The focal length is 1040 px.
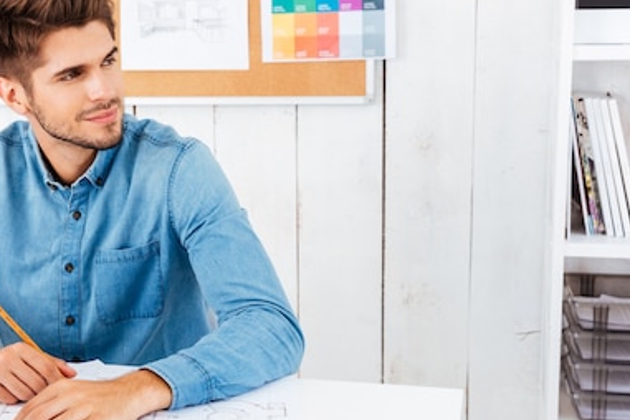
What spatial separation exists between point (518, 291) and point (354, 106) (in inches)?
21.4

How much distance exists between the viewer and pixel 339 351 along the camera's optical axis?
243 centimetres

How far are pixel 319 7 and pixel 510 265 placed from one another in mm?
701

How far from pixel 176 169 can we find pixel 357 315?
32.6 inches

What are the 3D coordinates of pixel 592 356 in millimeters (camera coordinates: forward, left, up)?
(2103, -547, -289)

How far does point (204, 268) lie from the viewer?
1.63m

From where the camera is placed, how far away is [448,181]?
7.65 feet

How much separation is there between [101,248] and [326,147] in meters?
0.77

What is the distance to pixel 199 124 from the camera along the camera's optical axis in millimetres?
2411

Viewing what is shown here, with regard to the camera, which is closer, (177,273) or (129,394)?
(129,394)

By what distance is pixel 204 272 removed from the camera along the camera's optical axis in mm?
1622

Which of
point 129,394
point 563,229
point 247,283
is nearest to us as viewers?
point 129,394

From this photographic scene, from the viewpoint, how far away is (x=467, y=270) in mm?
2351

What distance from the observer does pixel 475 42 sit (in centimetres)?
227

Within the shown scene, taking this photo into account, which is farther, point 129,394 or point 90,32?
point 90,32

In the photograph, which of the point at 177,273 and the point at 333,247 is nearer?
the point at 177,273

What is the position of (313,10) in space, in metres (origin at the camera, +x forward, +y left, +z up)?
(2.30, 0.00, 0.43)

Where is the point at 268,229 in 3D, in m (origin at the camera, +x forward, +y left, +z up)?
(2.43, 0.11, -0.04)

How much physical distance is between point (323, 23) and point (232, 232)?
81 centimetres

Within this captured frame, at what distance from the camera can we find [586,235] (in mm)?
2125

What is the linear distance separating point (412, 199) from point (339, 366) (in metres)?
0.43

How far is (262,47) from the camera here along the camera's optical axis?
91.8 inches

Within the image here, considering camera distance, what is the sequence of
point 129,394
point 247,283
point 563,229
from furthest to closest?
point 563,229 → point 247,283 → point 129,394
